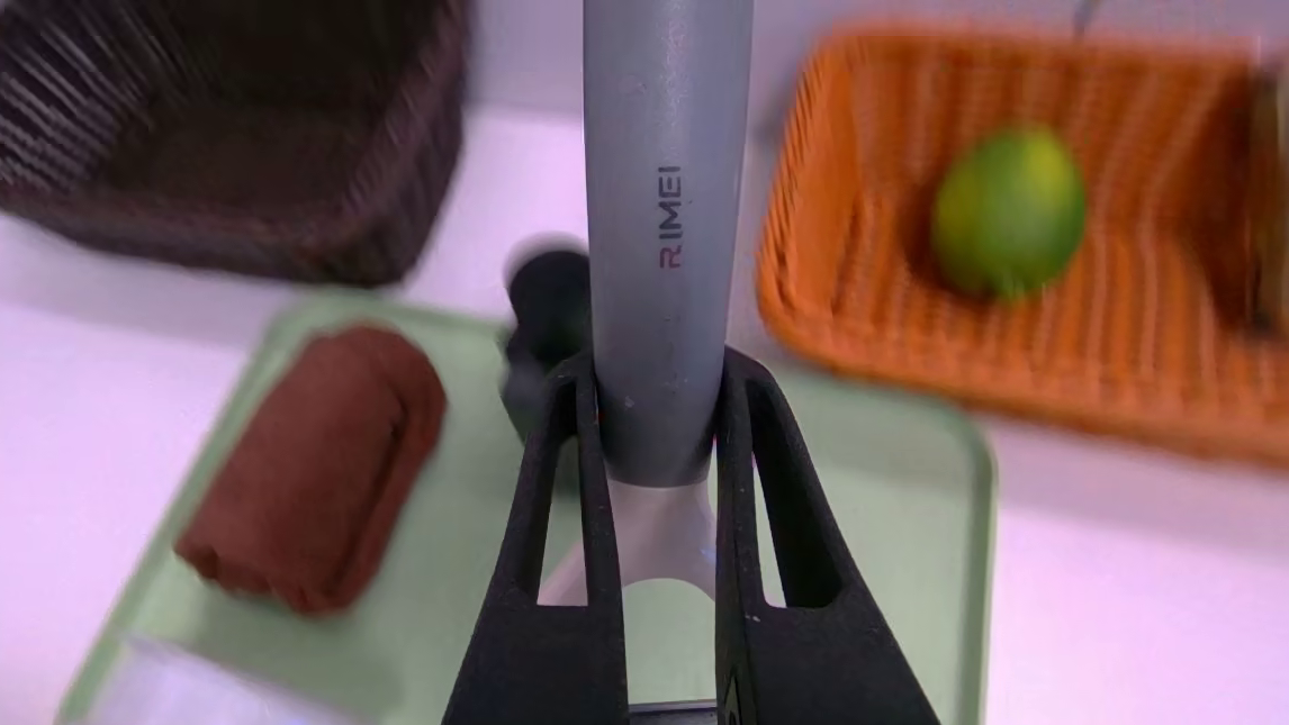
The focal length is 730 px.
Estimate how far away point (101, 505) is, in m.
0.387
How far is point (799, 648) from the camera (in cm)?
8.3
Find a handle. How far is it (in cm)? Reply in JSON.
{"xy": [665, 204], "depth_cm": 11.2}
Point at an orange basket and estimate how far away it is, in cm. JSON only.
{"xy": [872, 338], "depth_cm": 28.1}
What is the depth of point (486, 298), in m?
0.428
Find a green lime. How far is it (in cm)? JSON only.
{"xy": [1007, 210], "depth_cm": 32.0}
